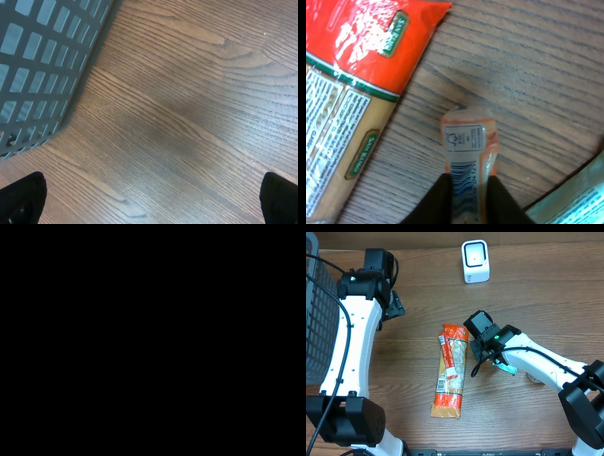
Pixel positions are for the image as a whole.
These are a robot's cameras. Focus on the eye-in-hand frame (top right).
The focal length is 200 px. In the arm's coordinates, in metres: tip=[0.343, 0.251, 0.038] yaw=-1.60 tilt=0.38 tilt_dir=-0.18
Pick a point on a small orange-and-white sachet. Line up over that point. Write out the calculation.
Small orange-and-white sachet: pixel (468, 143)
Going straight down, the gripper lands at: (469, 185)
Gap right in the image ≈ -0.001 m
Gap up in the image ≈ 0.021 m
Image right, in the arm's axes = (cos(yaw), sin(yaw)) = (cos(-1.60), sin(-1.60)) = (-0.029, -1.000)
Image up, in the arm's axes = (-sin(yaw), cos(yaw)) = (1.000, -0.029)
Move = gap right * image right + gap up * image up = -0.001 * (-0.029, -1.000) + 0.021 * (1.000, -0.029) = (0.021, 0.000) m
Goal = tip + move = (0.343, 0.251) + (0.021, 0.000) = (0.364, 0.251) m
Length of the move = sqrt(0.021^2 + 0.000^2) = 0.021 m
Lined up to begin with (within 0.02 m)? 0.021 >= 0.02, so no
